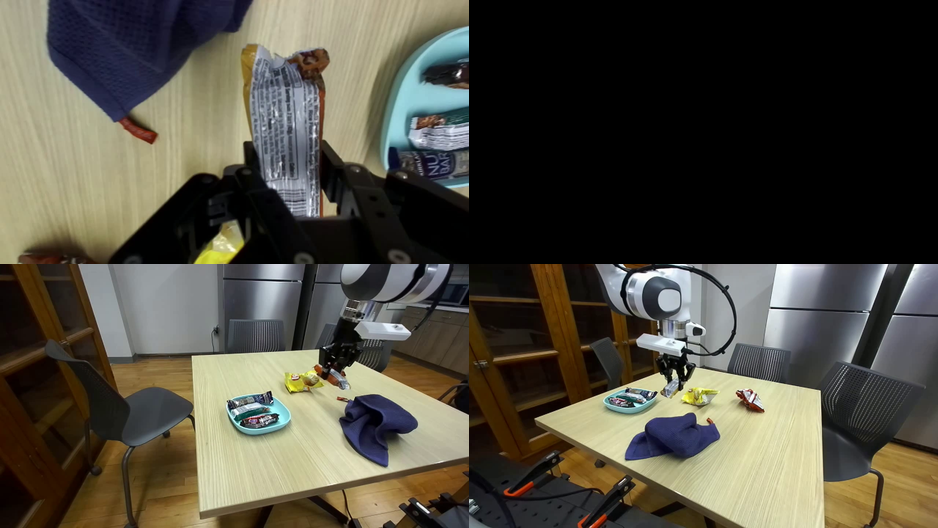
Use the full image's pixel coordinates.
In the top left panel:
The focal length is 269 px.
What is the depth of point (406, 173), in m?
0.119
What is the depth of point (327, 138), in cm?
30.9
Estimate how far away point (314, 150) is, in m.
0.148
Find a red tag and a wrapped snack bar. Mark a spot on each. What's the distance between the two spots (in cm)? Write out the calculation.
Red tag: pixel (141, 132), depth ≈ 28.2 cm
Wrapped snack bar: pixel (285, 110), depth ≈ 14.3 cm
Gap in the image plane ≈ 12.7 cm
Depth gap = 28.2 − 14.3 = 13.9 cm
Distance = √(gap in the image plane² + depth gap²) = √(12.7² + 13.9²) = 18.8 cm
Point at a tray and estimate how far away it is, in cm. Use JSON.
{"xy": [397, 99], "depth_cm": 26.7}
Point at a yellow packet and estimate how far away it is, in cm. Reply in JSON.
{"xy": [220, 251], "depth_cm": 27.0}
